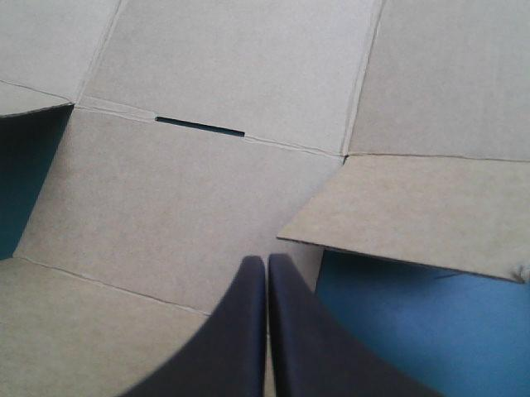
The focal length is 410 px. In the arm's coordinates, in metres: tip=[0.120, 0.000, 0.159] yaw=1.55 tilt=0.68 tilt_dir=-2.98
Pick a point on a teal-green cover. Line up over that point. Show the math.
Teal-green cover: at (414, 332)
Spot straight below the gripper: (291, 293)
Error right in the picture ≈ 0.054 m
Error up in the picture ≈ -0.018 m
Picture right, in the arm's axes = (cos(yaw), sin(yaw)) = (cos(1.55), sin(1.55)) = (0.021, 1.000)
Picture up, in the arm's axes = (-sin(yaw), cos(yaw)) = (-1.000, 0.021)
Move = error right × picture right + error up × picture up = 0.054 × (0.021, 1.000) + (-0.018) × (-1.000, 0.021) = (0.019, 0.054) m
Goal = tip + move = (0.120, 0.000) + (0.019, 0.054) = (0.139, 0.054) m
Length of the move = √(0.019² + 0.054²) = 0.057 m
Lined up before moving (within 0.02 m)? 0.057 ≥ 0.02, so no
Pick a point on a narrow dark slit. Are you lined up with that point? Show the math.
Narrow dark slit: at (199, 126)
Spot straight below the gripper: (291, 293)
Error right in the picture ≈ -0.050 m
Error up in the picture ≈ 0.097 m
Picture right, in the arm's axes = (cos(yaw), sin(yaw)) = (cos(1.55), sin(1.55)) = (0.021, 1.000)
Picture up, in the arm's axes = (-sin(yaw), cos(yaw)) = (-1.000, 0.021)
Move = error right × picture right + error up × picture up = -0.050 × (0.021, 1.000) + 0.097 × (-1.000, 0.021) = (-0.098, -0.048) m
Goal = tip + move = (0.120, 0.000) + (-0.098, -0.048) = (0.022, -0.048) m
Length of the move = √((-0.098)² + (-0.048)²) = 0.109 m
Lined up (within 0.02 m)? 0.109 ≥ 0.02, so no
